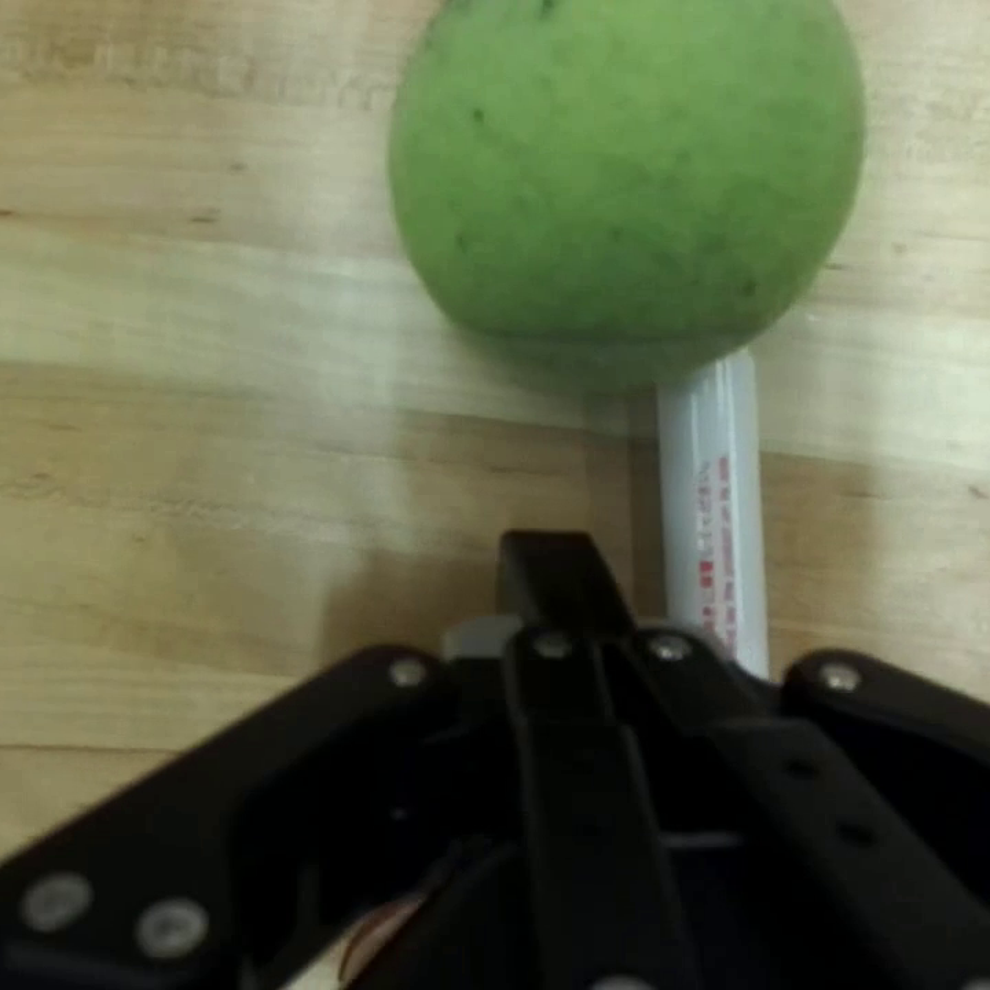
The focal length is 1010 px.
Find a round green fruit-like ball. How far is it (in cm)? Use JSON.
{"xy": [627, 167], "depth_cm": 11.6}
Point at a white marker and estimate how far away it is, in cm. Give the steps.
Location: (714, 510)
Endpoints: (661, 518), (760, 513)
Size in the image = √((760 - 661)² + (518 - 513)²) = 99 px
Real size ≈ 1.5 cm
Distance = focal length · real size / size in the image = 1010 · 1.5 / 99 = 15.3 cm
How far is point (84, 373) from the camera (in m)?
0.19
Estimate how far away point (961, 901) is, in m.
0.08
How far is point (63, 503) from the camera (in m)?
0.19
